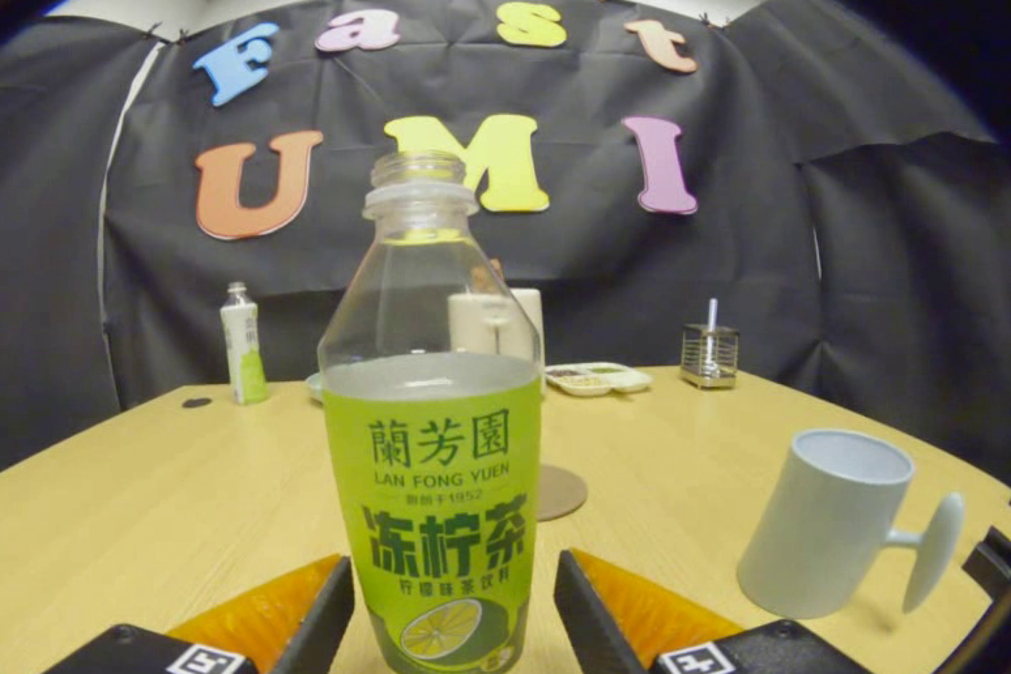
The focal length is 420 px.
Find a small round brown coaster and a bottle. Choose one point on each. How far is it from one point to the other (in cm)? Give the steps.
Small round brown coaster: pixel (559, 481), depth: about 30.2 cm
Bottle: pixel (431, 380), depth: about 9.4 cm
Offset in the image plane: about 11.3 cm
Depth offset = 30.2 - 9.4 = 20.8 cm
Distance = sqrt(offset in the image plane^2 + depth offset^2) = sqrt(11.3^2 + 20.8^2) = 23.7 cm
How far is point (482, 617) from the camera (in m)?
0.108
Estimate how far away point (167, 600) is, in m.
0.153
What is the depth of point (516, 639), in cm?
12.0
